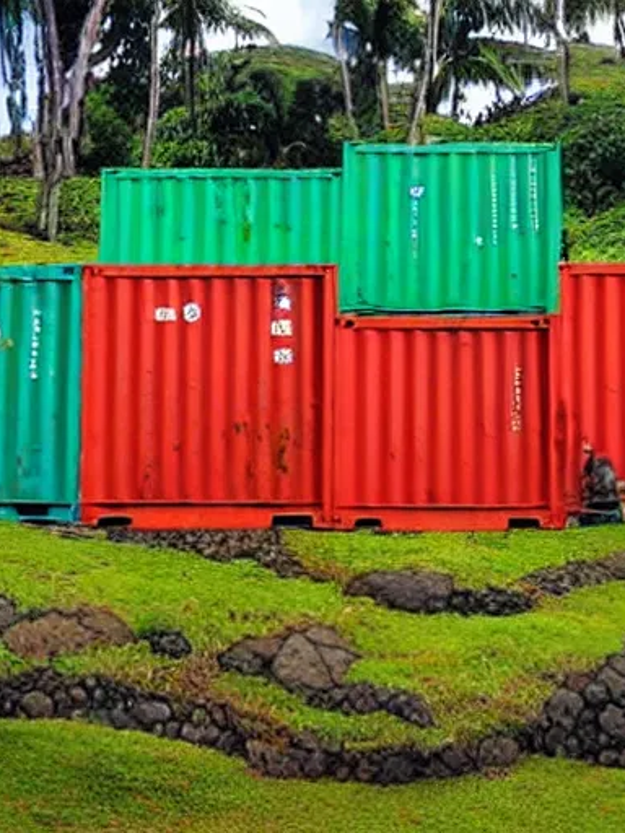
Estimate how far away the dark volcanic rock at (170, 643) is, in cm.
737.1
